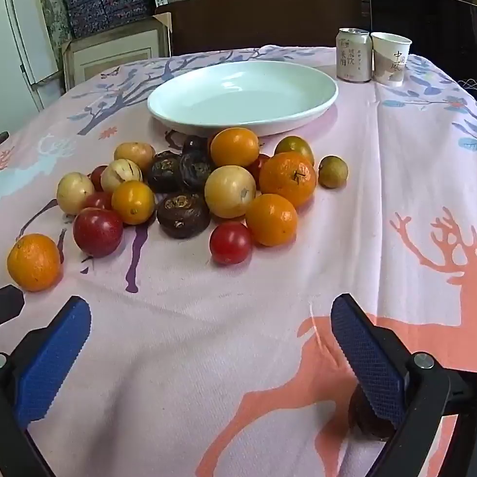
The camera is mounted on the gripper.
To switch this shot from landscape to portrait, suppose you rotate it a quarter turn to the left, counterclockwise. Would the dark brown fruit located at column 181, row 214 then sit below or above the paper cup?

below

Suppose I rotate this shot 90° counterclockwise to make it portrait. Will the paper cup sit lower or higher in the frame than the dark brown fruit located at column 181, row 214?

higher

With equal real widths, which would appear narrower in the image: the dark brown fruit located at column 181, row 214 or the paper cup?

the paper cup

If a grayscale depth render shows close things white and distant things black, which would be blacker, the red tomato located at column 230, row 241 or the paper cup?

the paper cup

